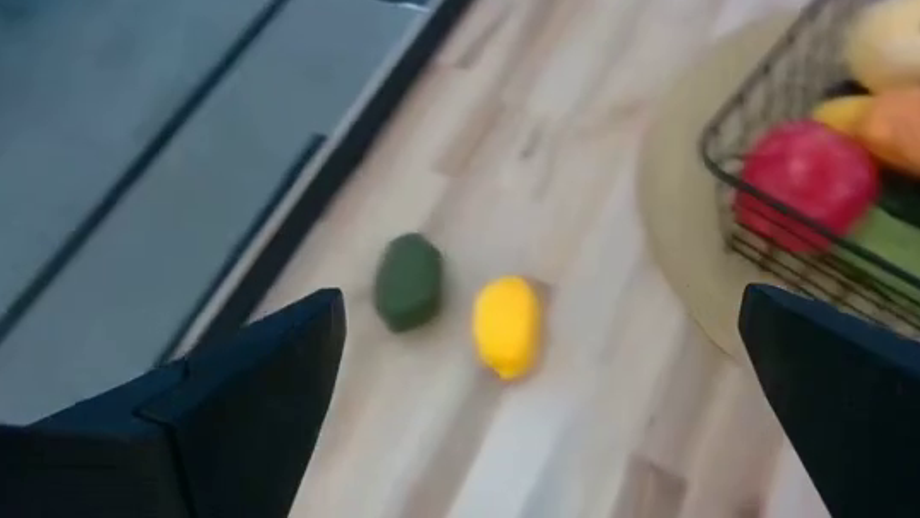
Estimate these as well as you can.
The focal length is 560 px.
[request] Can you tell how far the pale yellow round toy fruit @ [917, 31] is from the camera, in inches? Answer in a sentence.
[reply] Measured from the camera, the pale yellow round toy fruit @ [917, 31] is 14.1 in away.
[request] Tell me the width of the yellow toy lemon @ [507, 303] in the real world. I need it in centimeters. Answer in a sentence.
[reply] The breadth of the yellow toy lemon @ [507, 303] is about 4.6 cm.
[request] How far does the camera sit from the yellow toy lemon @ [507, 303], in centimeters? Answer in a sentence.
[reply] Measured from the camera, the yellow toy lemon @ [507, 303] is 38.7 cm away.
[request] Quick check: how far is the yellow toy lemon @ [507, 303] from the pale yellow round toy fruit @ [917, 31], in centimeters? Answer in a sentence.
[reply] The real-world distance between the yellow toy lemon @ [507, 303] and the pale yellow round toy fruit @ [917, 31] is approximately 32.5 cm.
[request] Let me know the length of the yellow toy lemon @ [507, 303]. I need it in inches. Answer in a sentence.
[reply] The longest side of the yellow toy lemon @ [507, 303] is approximately 2.8 in.
